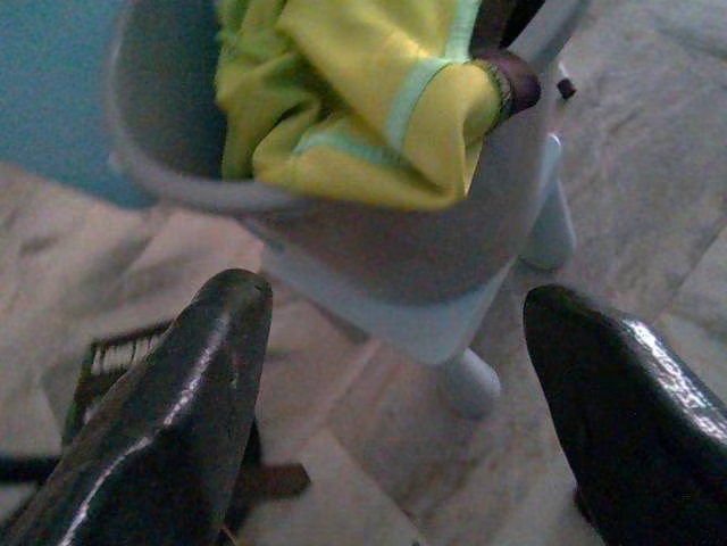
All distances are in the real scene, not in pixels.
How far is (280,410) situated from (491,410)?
38.1 cm

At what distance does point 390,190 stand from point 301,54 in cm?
11.9

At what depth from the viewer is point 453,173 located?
0.515 ft

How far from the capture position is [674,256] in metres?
0.69

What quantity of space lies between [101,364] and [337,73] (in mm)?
834

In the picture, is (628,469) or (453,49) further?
(453,49)

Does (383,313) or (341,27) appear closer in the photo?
(341,27)

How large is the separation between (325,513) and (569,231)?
0.60 m

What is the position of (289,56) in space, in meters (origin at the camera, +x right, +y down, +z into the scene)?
(-0.042, -0.119, 0.248)

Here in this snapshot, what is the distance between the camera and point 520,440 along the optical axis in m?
0.68

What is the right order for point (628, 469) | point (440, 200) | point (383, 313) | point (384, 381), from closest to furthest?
1. point (628, 469)
2. point (440, 200)
3. point (383, 313)
4. point (384, 381)

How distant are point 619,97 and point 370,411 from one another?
71.7cm

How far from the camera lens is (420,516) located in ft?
2.27

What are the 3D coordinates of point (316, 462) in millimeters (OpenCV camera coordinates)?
(-84, 324, 781)

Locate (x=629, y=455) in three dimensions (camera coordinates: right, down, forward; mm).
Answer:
(38, 26, 65)

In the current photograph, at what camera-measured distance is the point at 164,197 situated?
232 millimetres

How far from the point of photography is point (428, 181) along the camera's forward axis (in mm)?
169

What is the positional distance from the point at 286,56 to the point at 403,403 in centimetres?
61.9

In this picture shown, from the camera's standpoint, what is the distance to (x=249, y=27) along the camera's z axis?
0.947 feet

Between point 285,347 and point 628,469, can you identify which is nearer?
point 628,469

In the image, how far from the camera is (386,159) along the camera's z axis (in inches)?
7.02

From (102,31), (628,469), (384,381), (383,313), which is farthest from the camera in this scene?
(384,381)

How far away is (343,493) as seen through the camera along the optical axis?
0.75 m
